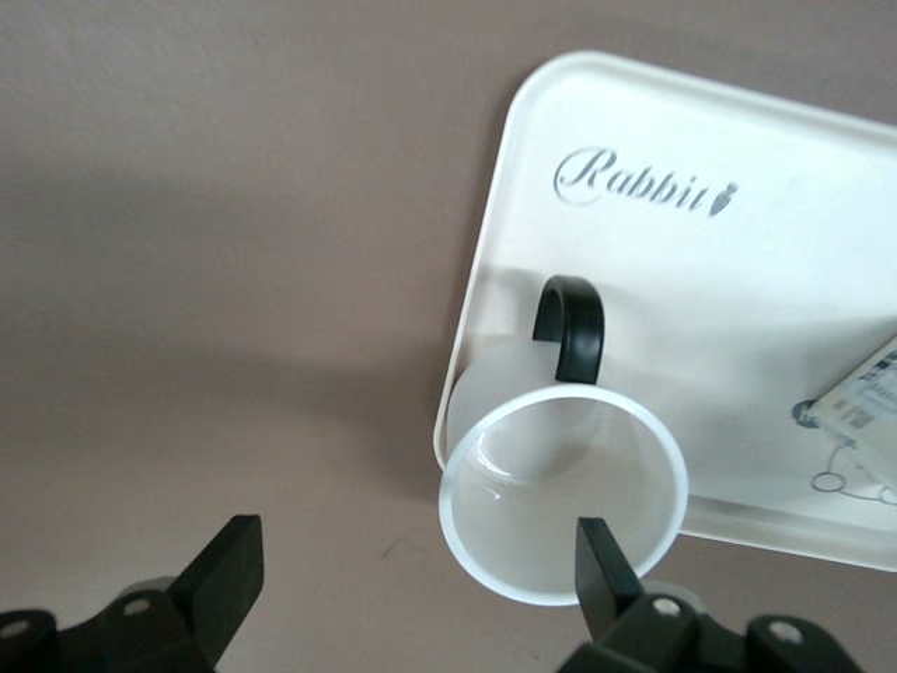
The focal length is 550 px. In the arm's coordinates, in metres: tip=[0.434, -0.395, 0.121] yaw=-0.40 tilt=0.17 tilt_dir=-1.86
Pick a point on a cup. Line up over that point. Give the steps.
Cup: pixel (562, 491)
Spot straight below the gripper: (428, 398)
Offset right in the image: about 0.070 m
Offset up in the image: about -0.047 m
Image right, in the arm's axes = (cos(yaw), sin(yaw)) = (cos(-0.40), sin(-0.40)) = (0.921, -0.389)
Image up, in the arm's axes = (-sin(yaw), cos(yaw)) = (0.389, 0.921)
Move = offset right * image right + offset up * image up = 0.070 * (0.921, -0.389) + (-0.047) * (0.389, 0.921) = (0.046, -0.071) m
New position = tip + move = (0.434, -0.395) + (0.046, -0.071) = (0.480, -0.466) m
Length of the move = sqrt(0.046^2 + (-0.071)^2) = 0.085 m
Lined up to begin with (within 0.02 m)? 0.085 >= 0.02, so no
